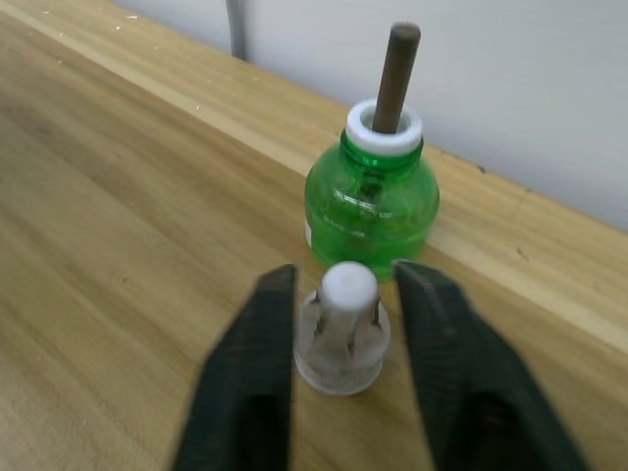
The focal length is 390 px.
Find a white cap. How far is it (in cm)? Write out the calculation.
Position in the image: (349, 289)
Opposite edges: (322, 287), (378, 287)
Span in the image = 378 - 322 = 56 px
True span ≈ 1.3 cm
Distance from the camera = focal length × true span / span in the image = 390 × 1.3 / 56 = 9.1 cm
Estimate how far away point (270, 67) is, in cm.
24.6
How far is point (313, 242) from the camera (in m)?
0.139
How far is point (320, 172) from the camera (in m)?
0.124
